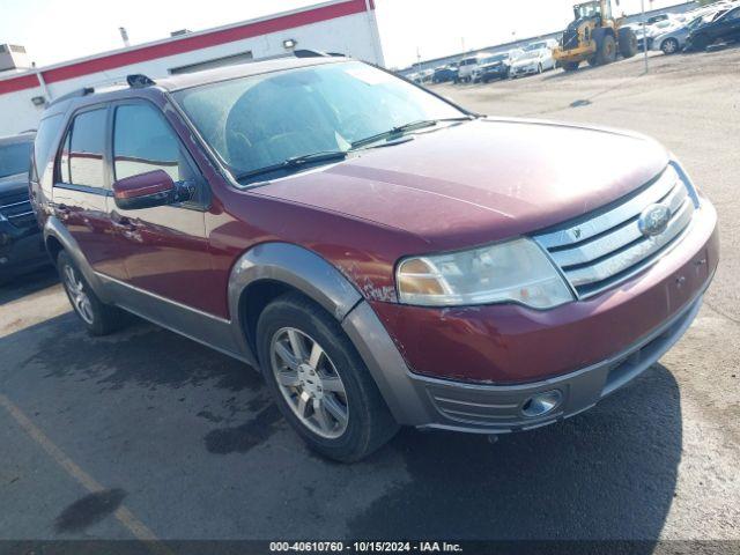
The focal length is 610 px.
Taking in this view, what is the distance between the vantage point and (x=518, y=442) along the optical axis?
282cm

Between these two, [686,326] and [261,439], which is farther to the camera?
[261,439]

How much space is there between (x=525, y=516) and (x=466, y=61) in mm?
42748

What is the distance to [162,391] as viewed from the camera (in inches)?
156

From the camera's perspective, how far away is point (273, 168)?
3.04 meters

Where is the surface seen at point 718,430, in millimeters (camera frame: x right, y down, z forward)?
(1513, 665, 2656)

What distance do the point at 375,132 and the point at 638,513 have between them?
7.38 ft

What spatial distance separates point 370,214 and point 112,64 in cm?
2259

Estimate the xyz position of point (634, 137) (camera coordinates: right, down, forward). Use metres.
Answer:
(1.31, -0.70, 3.04)

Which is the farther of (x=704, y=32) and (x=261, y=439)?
(x=704, y=32)

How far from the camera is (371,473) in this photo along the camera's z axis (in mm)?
2809

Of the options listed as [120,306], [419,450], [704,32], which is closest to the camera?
[419,450]

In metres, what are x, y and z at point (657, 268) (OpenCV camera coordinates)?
(1.11, -0.03, 2.36)

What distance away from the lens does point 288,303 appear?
8.77 feet

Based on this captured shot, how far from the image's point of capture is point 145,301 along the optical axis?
12.9ft

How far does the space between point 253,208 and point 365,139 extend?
886mm

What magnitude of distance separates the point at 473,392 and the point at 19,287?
6915 mm

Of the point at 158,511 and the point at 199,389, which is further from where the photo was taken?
the point at 199,389

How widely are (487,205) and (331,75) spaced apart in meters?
1.95

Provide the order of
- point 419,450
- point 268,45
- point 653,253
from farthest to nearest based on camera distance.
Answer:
1. point 268,45
2. point 419,450
3. point 653,253

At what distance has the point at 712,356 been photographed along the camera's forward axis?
3223 mm

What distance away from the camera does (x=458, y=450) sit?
2.84 m

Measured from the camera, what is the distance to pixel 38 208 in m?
5.12
